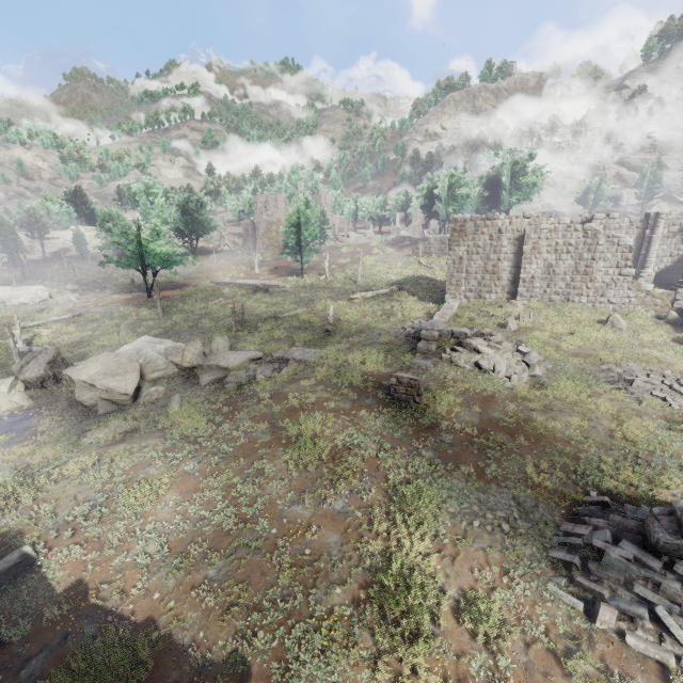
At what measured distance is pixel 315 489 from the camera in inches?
409

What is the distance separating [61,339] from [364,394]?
29.7 m

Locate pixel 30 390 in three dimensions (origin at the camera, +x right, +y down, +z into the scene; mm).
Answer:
(-18589, 2902, 20406)

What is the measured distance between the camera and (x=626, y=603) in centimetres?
705

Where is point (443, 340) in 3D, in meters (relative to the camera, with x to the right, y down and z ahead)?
(5.33, -0.03, 17.86)

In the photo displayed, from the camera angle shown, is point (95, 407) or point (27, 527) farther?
point (95, 407)

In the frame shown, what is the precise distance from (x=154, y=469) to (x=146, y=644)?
502 cm

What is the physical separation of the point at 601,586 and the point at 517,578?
1720 mm

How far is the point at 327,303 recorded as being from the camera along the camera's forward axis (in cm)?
2911

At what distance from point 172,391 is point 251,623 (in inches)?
529

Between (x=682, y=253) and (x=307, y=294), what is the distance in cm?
3284

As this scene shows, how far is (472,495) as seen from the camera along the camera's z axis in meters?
9.98

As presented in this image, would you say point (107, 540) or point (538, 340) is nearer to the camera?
point (107, 540)

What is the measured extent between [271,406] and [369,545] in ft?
22.9

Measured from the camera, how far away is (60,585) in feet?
26.0

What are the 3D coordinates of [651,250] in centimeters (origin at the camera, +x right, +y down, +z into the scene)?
(2539, -747, 2797)

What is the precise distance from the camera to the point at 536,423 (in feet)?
41.7

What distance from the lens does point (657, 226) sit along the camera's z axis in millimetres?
27469

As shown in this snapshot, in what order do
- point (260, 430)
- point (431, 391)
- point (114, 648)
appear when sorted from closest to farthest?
point (114, 648)
point (260, 430)
point (431, 391)

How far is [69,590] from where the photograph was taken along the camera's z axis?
7.83 meters

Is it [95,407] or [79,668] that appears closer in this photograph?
[79,668]

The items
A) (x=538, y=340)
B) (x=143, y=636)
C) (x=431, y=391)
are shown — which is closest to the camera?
(x=143, y=636)

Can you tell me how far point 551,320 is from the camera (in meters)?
20.7
